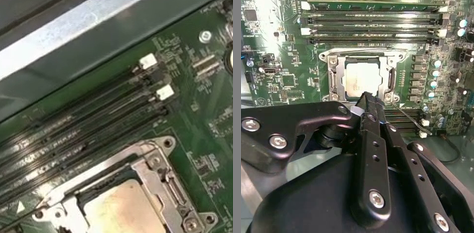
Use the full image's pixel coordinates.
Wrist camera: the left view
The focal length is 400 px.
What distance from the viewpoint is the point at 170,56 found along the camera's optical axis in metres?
0.249

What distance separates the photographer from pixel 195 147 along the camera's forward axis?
9.86 inches

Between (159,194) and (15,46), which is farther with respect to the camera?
(159,194)

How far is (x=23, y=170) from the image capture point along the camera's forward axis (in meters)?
0.251

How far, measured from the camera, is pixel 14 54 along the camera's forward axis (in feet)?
0.336

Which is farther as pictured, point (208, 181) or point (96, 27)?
point (208, 181)

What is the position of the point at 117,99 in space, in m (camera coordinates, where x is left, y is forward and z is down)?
(0.000, 0.248, -0.010)

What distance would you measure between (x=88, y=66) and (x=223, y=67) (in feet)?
0.273

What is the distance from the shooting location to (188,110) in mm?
250

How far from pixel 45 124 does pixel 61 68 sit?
60 mm

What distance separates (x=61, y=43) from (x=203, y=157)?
16.9 centimetres

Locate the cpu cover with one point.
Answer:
(172, 189)

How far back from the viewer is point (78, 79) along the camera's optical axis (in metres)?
0.243

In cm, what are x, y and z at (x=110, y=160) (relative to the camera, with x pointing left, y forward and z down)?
(0.3, 24.9, 2.7)

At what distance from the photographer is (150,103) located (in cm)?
24.5

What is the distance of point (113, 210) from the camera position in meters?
0.244

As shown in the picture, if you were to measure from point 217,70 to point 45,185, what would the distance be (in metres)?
0.129

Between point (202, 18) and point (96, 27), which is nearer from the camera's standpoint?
point (96, 27)
